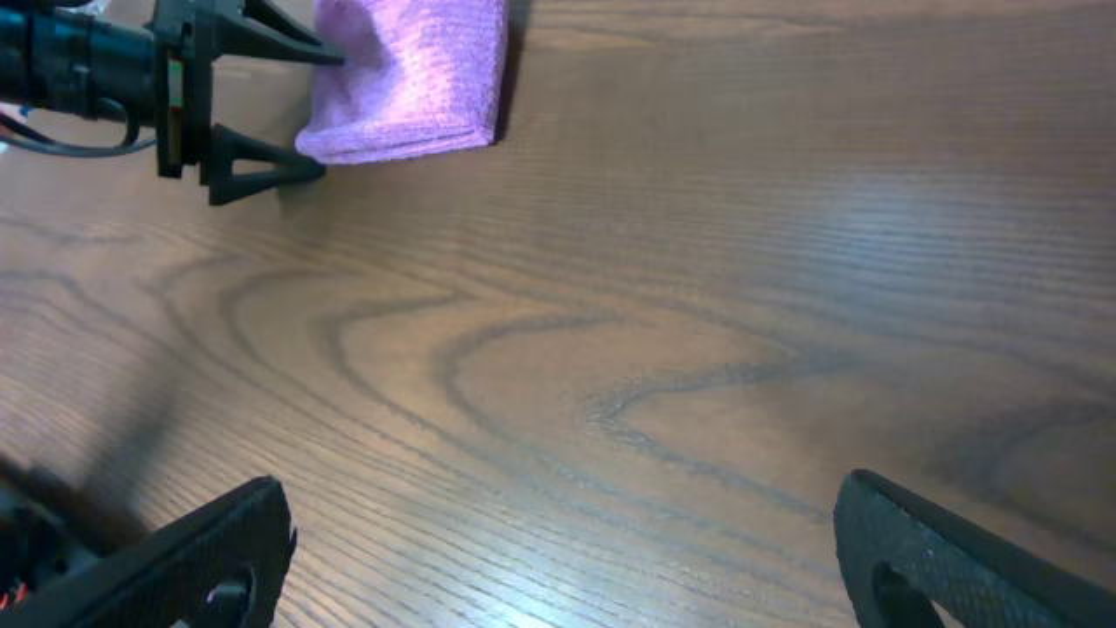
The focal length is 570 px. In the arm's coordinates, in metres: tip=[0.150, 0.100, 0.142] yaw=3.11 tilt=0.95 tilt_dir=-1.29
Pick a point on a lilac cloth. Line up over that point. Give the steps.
Lilac cloth: at (408, 102)
Going straight down, the gripper lands at: (707, 559)
Offset right in the image ≈ -0.155 m
Offset up in the image ≈ 0.271 m
Image right, in the arm's axes = (cos(yaw), sin(yaw)) = (cos(3.11), sin(3.11)) = (-1.000, 0.032)
Image up, in the arm's axes = (-sin(yaw), cos(yaw)) = (-0.032, -1.000)
Move = offset right · image right + offset up · image up = -0.155 · (-1.000, 0.032) + 0.271 · (-0.032, -1.000) = (0.146, -0.276) m
Target = tip + move = (0.150, 0.100) + (0.146, -0.276) = (0.296, -0.176) m
Length of the move = √(0.146² + (-0.276)²) = 0.312 m
Lined up before the move (within 0.02 m)? 0.312 ≥ 0.02, so no
